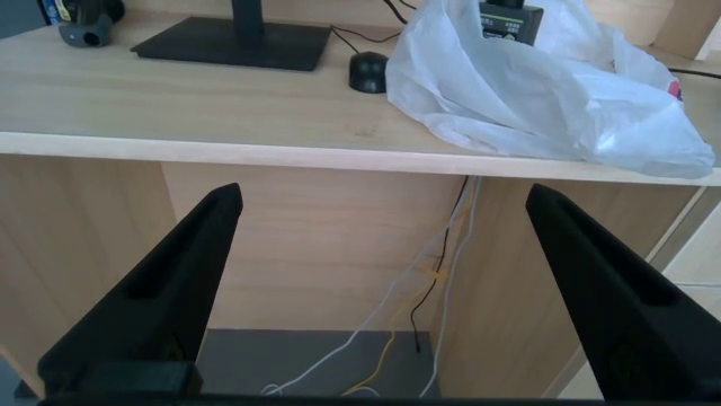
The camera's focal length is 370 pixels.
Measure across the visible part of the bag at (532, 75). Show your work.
Physical span ~ 22.6 cm
Edge pixels: (391, 56), (672, 95)
Apparent span = sqrt((672 - 391)**2 + (95 - 56)**2) = 284 px
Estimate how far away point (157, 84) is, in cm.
38.6
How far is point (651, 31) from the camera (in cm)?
72.0
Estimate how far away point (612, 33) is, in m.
0.406
